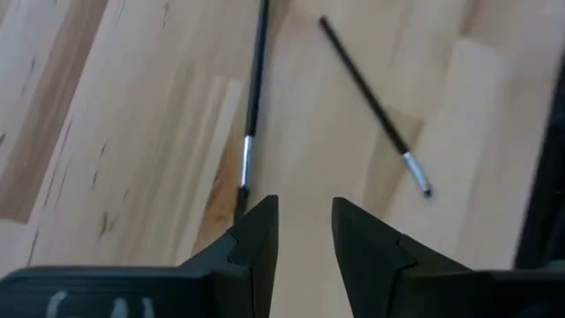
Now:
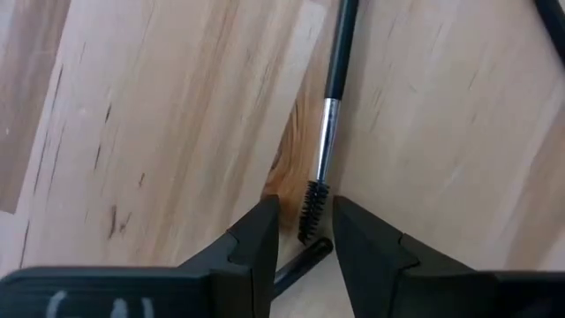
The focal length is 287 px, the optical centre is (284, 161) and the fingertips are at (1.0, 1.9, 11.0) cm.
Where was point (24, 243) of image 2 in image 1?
[32, 245]
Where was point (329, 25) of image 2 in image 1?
[245, 93]
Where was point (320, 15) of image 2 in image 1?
[239, 88]
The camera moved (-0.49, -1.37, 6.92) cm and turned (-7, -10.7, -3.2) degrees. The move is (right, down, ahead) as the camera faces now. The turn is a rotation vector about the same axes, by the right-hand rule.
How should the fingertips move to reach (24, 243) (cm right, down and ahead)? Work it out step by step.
Same point in image 1: (32, 245)
Lens distortion: small
Corrected for the turn = (32, 245) rotated by (7, 10.7, 3.2) degrees = (116, 189)
Shift in x = 116 − 24 = 92 px
Pixels from centre = 116 − 284 = -168 px
Depth = (focal length × move right − pixels from centre × move ahead) ÷ shift = (287 × (-0.49) − (-168) × 6.92) ÷ 92 = (-140.63 − (-1162.56)) ÷ 92 = 1021.93 ÷ 92 = 11.1 cm
Right of the camera = (x − centre x) × depth ÷ focal length = (24 − 284) × 11.1 ÷ 287 = -10.1 cm
Down from the camera = (y − centre y) × depth ÷ focal length = (243 − 161) × 11.1 ÷ 287 = 3.2 cm
Offset = (right, down, depth) − fingertips = (-10.1, 3.2, 11.1) − (1.0, 1.9, 11.0) = (-11.1, 1.3, 0.1) cm
Between the fingers? no
